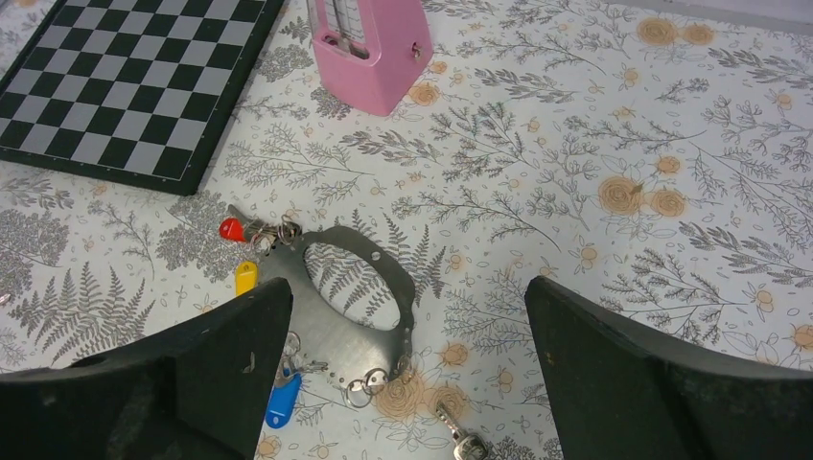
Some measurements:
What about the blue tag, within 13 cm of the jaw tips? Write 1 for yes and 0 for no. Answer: 0
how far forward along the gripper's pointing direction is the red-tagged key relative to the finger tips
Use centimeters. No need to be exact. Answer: approx. 19 cm
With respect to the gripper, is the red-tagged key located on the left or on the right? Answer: left
